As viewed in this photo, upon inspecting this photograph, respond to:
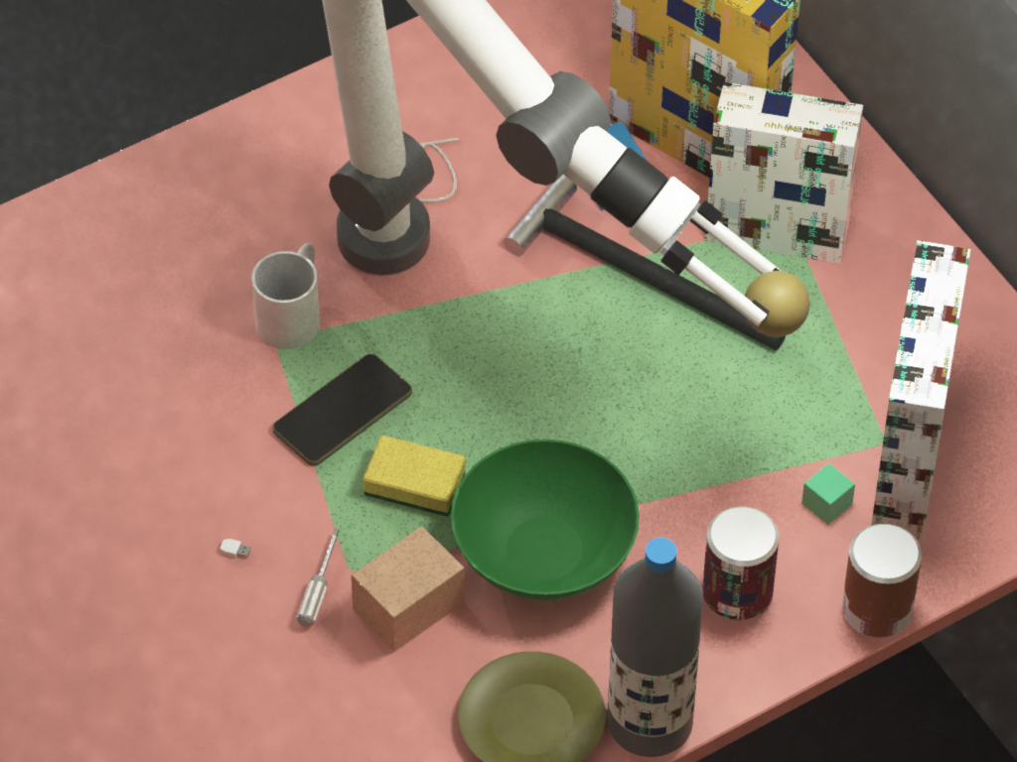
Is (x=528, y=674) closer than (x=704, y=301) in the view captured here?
Yes

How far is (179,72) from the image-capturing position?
5.538 m

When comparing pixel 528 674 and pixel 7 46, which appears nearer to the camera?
pixel 528 674

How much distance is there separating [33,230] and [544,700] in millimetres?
842

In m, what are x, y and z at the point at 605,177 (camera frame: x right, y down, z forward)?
(0.097, -0.204, 3.833)

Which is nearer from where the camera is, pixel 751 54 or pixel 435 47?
pixel 751 54

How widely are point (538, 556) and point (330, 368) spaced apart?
1.104 ft

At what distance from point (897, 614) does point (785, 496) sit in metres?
0.211

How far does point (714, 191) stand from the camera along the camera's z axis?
423.4 centimetres

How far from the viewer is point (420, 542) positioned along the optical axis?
398.3 cm

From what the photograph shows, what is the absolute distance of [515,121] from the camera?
12.534 feet

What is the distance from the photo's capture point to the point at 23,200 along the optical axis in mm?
4337

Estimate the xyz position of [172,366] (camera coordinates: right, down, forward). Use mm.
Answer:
(-367, -16, 4199)

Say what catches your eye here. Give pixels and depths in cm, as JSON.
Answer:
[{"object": "box", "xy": [920, 387], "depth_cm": 386.0}, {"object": "mug", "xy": [286, 298], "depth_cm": 425.0}]

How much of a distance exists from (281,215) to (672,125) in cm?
45.3

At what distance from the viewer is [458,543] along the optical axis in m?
3.983

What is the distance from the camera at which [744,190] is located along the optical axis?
4222 millimetres

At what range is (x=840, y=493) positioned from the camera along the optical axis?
4056 mm
